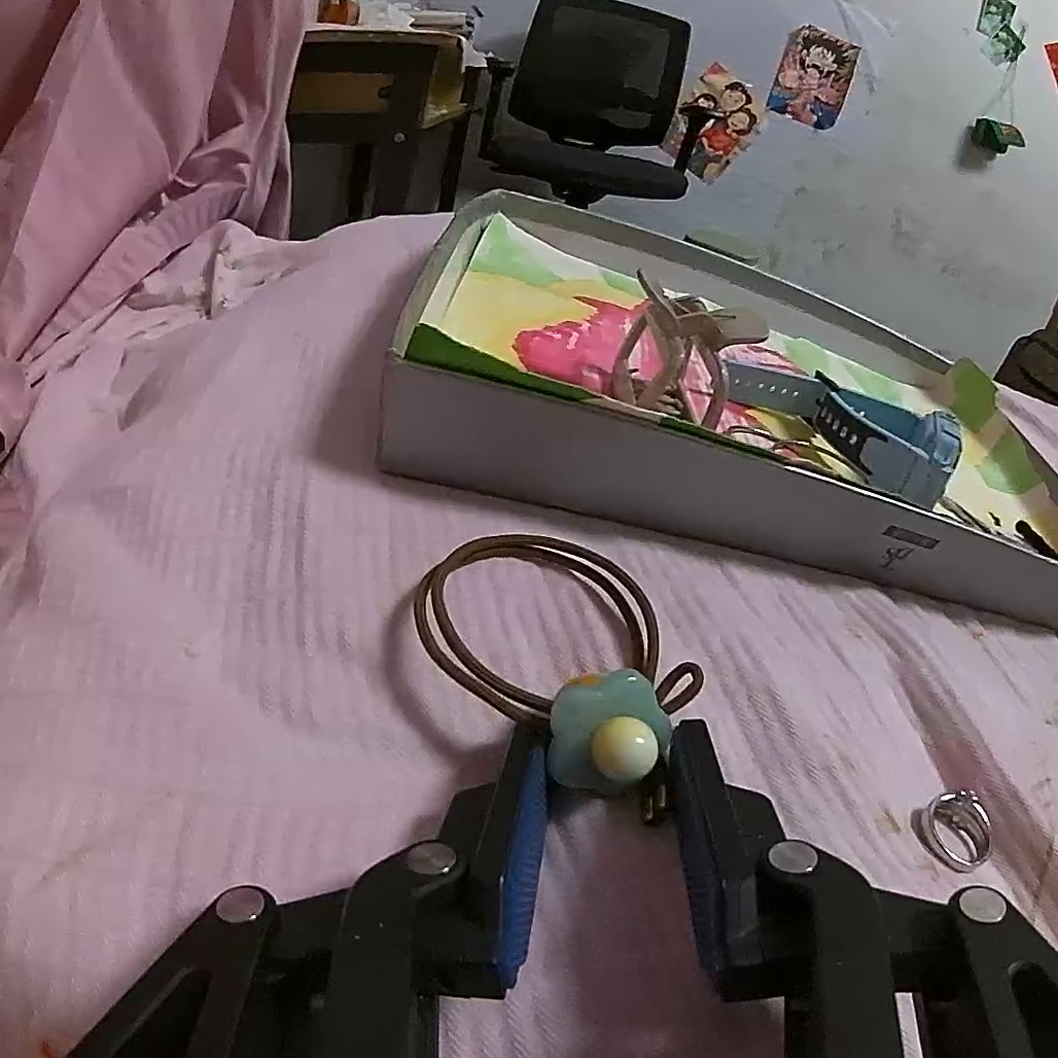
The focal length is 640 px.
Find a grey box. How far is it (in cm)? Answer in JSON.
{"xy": [672, 490], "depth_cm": 17.0}
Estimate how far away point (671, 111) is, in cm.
142.8
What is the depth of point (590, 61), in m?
1.307
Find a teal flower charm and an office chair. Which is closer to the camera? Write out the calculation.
Teal flower charm: pixel (621, 749), depth: about 10.0 cm
Office chair: pixel (600, 99), depth: about 138.4 cm
Depths: 10.0 < 138.4
Answer: teal flower charm
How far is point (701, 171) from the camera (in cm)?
173.7
